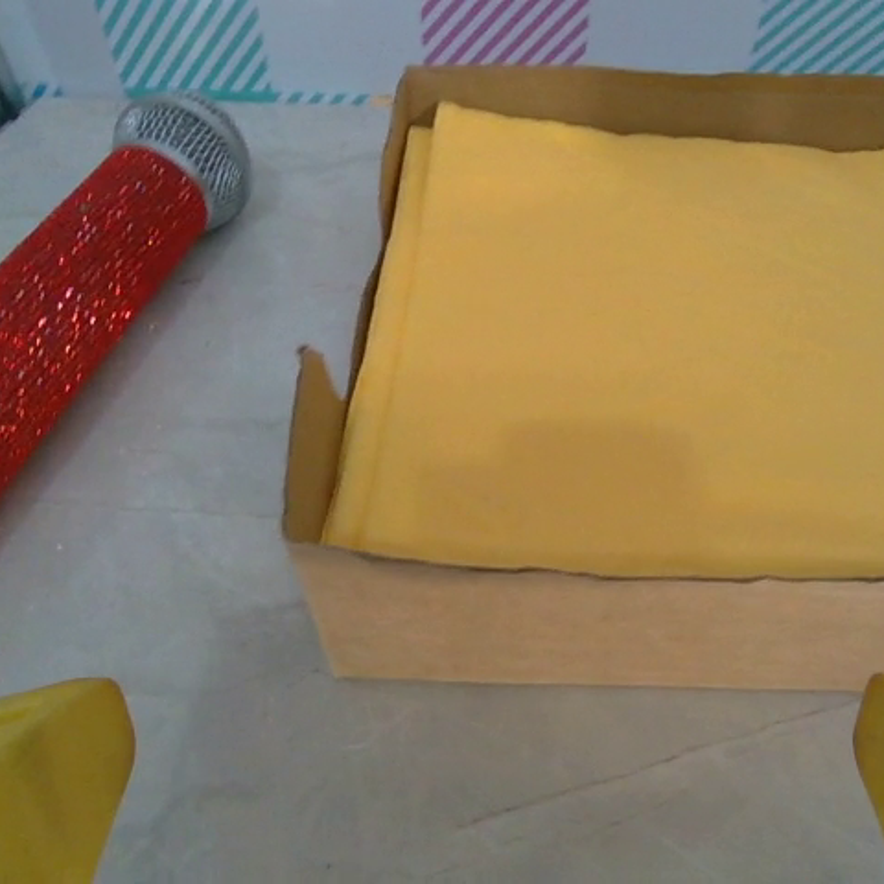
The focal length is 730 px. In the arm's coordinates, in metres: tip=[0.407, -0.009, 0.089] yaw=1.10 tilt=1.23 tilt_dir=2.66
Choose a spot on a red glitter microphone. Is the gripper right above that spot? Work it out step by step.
Red glitter microphone: pixel (35, 332)
Where the gripper would land: (481, 870)
Gap right in the picture ≈ -0.126 m
Gap up in the picture ≈ 0.124 m
Picture right, in the arm's axes = (cos(yaw), sin(yaw)) = (cos(1.10), sin(1.10)) = (0.454, 0.891)
Picture up, in the arm's axes = (-sin(yaw), cos(yaw)) = (-0.891, 0.454)
Move = gap right × picture right + gap up × picture up = -0.126 × (0.454, 0.891) + 0.124 × (-0.891, 0.454) = (-0.168, -0.056) m
New position = tip + move = (0.407, -0.009) + (-0.168, -0.056) = (0.239, -0.065) m
Distance to move = √((-0.168)² + (-0.056)²) = 0.177 m
Lined up (within 0.02 m)? 0.177 ≥ 0.02, so no
